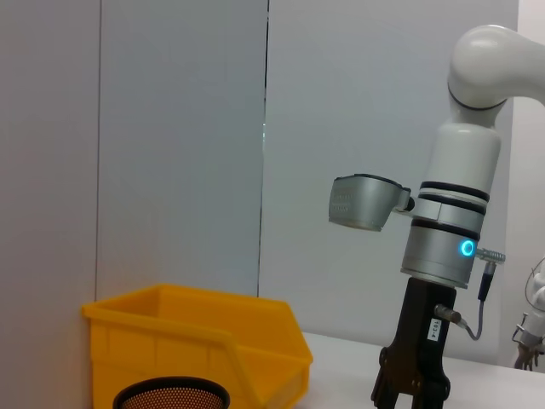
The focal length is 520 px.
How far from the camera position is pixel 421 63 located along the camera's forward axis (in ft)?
2.744

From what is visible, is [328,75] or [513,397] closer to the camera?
[513,397]

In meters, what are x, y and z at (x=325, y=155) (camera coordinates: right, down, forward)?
(0.102, -0.090, 0.906)

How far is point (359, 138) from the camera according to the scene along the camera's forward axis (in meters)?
0.881

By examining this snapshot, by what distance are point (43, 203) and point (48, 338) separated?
0.131 m

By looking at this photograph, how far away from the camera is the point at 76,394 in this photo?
0.542 meters

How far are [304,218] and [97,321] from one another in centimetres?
46.1

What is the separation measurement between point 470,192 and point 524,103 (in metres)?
2.163

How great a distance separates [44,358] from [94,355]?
62 mm

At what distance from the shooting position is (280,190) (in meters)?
0.943

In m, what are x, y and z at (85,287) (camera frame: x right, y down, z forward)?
(-0.191, 0.085, 0.549)

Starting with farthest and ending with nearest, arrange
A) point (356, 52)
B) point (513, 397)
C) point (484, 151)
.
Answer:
point (356, 52), point (513, 397), point (484, 151)

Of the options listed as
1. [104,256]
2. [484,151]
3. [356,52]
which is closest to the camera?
[484,151]

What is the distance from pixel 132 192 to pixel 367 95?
450 millimetres

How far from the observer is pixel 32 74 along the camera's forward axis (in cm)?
47.4

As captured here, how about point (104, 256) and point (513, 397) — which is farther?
point (513, 397)

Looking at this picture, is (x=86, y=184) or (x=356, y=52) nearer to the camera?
(x=86, y=184)

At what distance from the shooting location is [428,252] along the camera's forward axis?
0.483 meters

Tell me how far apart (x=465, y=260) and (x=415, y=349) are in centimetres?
9.5

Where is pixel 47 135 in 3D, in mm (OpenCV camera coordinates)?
(-207, -67, 493)

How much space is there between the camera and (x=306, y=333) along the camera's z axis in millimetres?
908

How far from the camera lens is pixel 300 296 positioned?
0.934m

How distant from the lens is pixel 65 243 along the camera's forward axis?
0.520 meters
